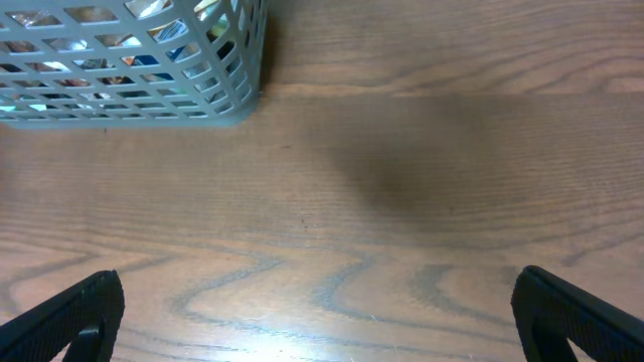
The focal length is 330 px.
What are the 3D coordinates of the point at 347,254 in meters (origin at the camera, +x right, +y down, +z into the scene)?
(0.028, 0.073, 0.315)

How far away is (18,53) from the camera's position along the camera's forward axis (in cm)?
22.2

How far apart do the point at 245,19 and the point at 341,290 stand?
255 millimetres

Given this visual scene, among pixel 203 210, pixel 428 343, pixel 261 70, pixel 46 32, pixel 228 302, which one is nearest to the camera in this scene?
pixel 46 32

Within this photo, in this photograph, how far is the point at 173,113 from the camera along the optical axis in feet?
1.04

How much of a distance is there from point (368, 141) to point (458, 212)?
0.12 m

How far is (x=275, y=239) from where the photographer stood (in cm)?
32.6

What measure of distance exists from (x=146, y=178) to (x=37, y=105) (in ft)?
0.38

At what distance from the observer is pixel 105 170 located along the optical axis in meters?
0.37

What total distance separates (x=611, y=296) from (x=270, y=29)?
449mm

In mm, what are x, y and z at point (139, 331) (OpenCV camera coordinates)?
(-172, 146, 310)

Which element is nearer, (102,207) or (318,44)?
(102,207)

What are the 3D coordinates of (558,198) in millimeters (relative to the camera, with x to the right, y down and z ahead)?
(231, 18, 312)

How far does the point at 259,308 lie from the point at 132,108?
22.3 centimetres

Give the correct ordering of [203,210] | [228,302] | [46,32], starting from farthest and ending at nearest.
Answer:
[203,210] → [228,302] → [46,32]

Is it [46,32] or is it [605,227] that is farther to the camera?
[605,227]

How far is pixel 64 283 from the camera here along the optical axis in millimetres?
332

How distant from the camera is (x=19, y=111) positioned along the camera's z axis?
31.4cm

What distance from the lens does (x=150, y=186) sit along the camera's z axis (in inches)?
14.07

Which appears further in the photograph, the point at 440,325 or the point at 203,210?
the point at 203,210

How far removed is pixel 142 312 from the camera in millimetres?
316

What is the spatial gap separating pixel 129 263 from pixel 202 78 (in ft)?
0.68

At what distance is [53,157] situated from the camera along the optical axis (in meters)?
0.38
